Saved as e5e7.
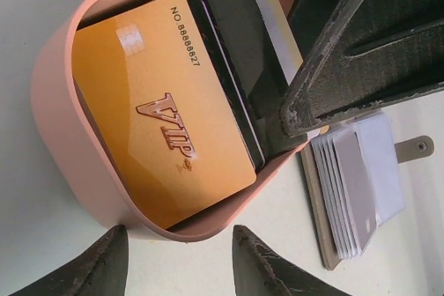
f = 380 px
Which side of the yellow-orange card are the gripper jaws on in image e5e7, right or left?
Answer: right
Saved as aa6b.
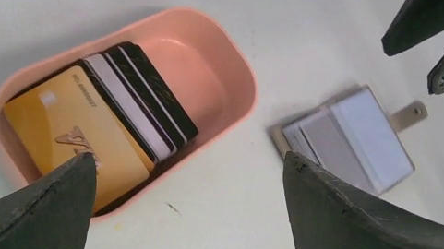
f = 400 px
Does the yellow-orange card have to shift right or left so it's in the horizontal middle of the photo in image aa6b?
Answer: right
